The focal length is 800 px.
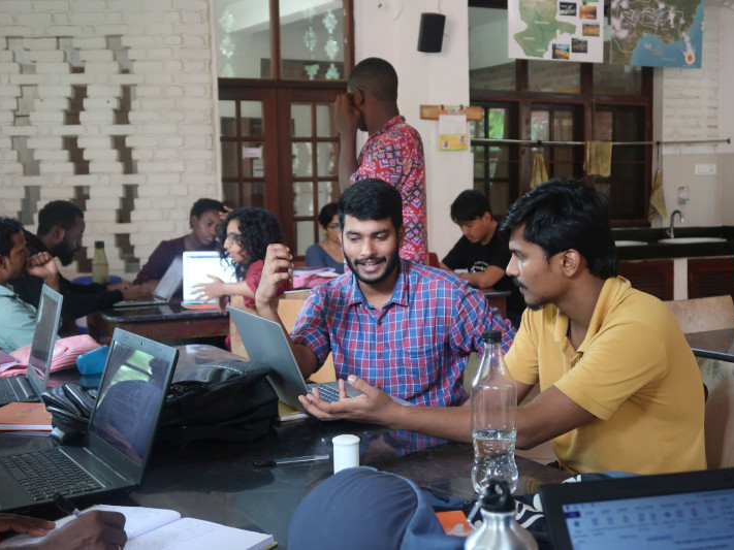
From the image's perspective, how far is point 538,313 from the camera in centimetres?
191

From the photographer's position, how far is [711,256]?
275 inches

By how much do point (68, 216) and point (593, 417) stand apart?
439 centimetres

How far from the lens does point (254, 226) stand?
4.10 meters

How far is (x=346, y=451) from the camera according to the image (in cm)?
145

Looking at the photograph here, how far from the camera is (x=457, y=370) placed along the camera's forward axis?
2.35 m

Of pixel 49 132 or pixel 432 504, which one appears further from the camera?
pixel 49 132

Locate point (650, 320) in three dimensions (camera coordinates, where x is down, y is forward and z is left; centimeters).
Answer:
(9, 164, -59)

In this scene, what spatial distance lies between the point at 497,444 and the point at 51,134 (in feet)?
16.3

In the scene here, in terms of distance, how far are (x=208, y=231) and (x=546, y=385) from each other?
371 centimetres

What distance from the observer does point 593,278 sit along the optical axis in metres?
1.76

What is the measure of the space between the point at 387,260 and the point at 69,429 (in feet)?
3.24

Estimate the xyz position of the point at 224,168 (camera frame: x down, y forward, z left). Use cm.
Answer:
(-82, 615, 110)

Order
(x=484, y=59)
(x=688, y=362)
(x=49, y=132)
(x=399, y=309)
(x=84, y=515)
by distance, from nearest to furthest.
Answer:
(x=84, y=515) < (x=688, y=362) < (x=399, y=309) < (x=49, y=132) < (x=484, y=59)

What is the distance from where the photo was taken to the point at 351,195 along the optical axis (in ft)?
7.83

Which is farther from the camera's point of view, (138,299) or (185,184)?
(185,184)

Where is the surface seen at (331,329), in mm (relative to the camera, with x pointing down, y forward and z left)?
(166, 2412, 106)

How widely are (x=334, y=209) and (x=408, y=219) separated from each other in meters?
2.26

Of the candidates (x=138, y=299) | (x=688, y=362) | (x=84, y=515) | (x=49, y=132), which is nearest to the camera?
(x=84, y=515)

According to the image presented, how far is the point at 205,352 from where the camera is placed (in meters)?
2.85

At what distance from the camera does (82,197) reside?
227 inches

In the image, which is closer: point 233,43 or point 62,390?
point 62,390

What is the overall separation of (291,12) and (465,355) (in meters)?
4.41
